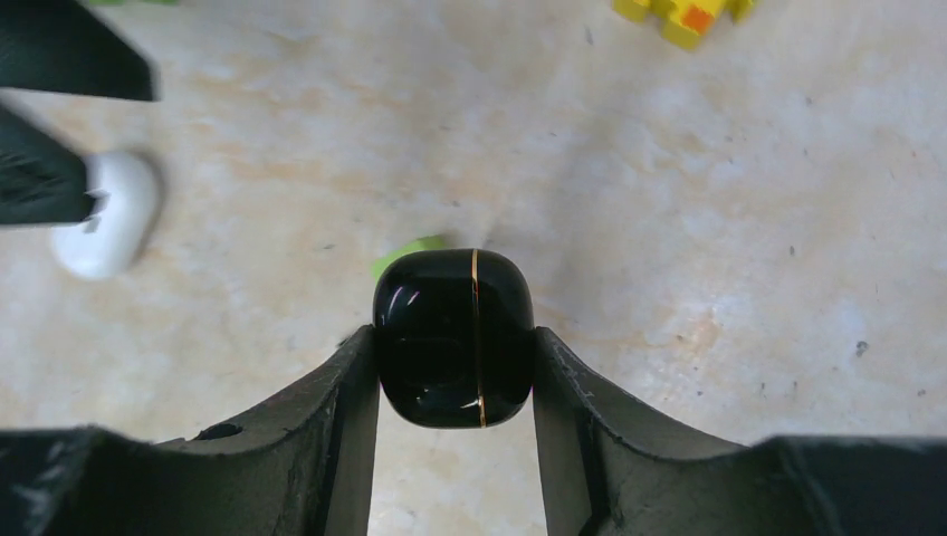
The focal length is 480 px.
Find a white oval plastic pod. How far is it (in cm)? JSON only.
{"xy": [96, 246], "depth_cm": 23.0}
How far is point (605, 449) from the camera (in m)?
0.068
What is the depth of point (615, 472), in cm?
6.3
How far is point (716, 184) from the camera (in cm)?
18.5
